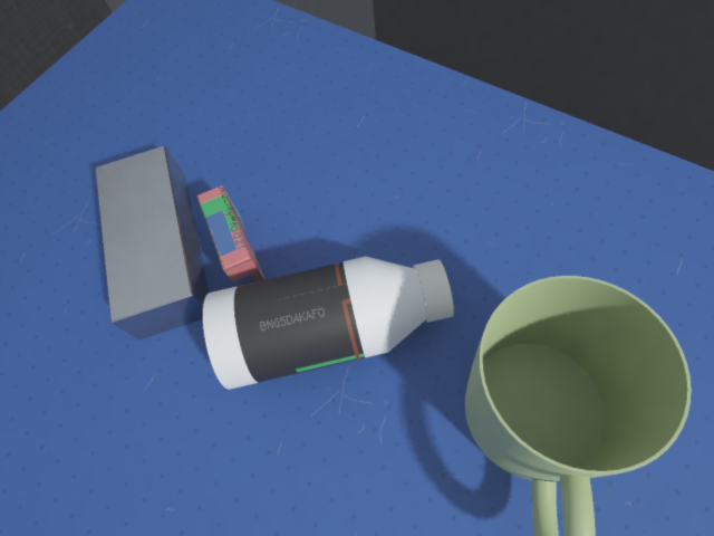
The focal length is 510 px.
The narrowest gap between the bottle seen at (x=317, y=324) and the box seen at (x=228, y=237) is 0.010 m.
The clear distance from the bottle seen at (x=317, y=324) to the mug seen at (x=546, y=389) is 0.022 m.
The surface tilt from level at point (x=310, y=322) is 24°.
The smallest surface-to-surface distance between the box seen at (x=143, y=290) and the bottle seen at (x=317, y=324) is 0.011 m.
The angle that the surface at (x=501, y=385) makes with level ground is 0°.
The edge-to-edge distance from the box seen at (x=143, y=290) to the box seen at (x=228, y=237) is 0.014 m.
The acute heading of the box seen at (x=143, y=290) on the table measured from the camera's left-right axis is 72°.
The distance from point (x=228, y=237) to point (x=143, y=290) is 0.053 m.
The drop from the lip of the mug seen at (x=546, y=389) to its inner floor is 0.078 m.
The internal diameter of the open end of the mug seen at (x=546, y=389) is 0.069 m.
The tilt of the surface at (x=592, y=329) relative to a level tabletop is 88°.
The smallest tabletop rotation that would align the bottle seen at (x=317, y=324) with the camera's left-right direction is 12°.
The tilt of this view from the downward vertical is 26°.
